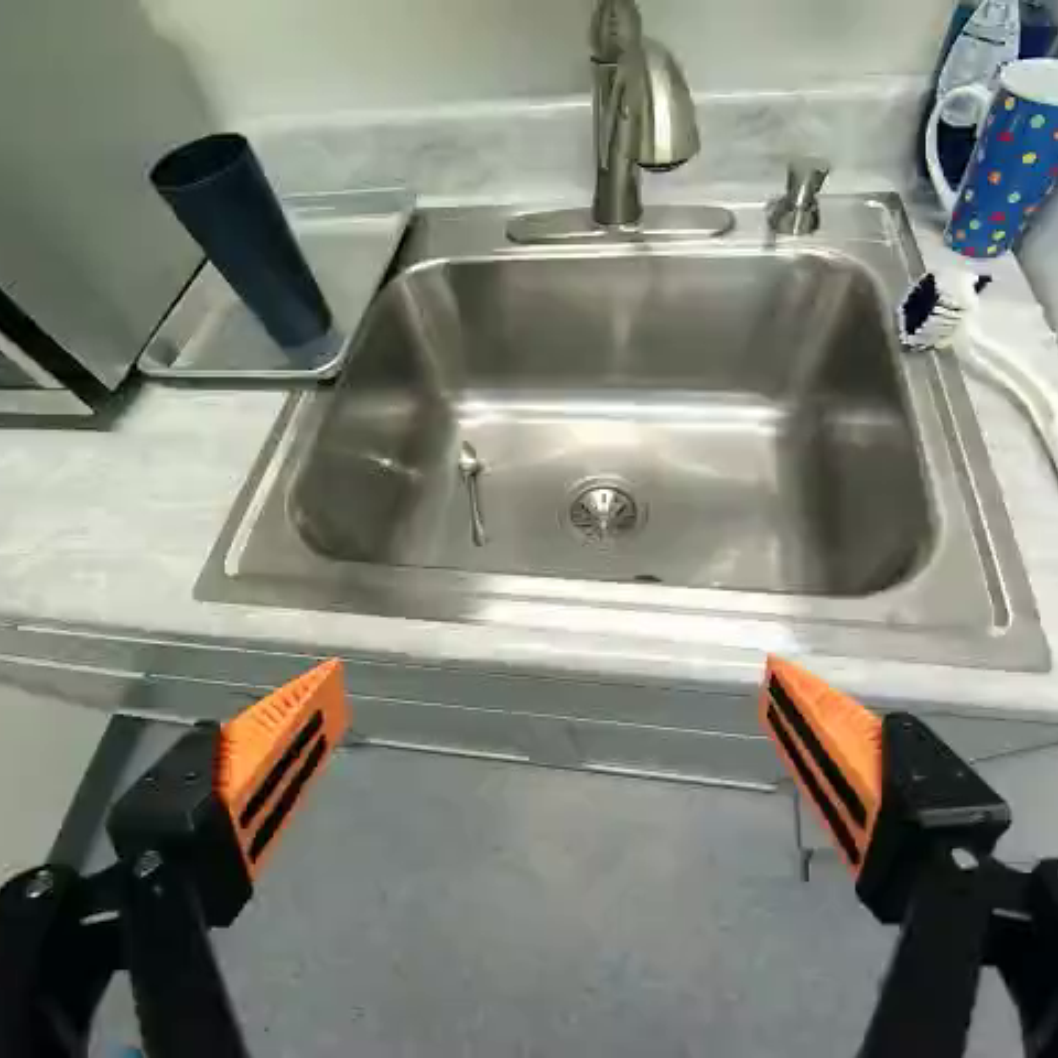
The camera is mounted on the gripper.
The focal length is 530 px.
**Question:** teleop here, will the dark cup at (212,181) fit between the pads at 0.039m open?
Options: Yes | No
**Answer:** No

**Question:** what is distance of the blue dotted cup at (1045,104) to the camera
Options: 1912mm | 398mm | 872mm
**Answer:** 398mm

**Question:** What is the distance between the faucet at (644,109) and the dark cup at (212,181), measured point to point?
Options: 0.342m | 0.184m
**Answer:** 0.342m

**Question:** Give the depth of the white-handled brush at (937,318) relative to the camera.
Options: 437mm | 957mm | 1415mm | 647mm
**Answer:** 437mm

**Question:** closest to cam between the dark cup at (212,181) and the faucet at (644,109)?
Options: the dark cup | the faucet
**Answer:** the faucet

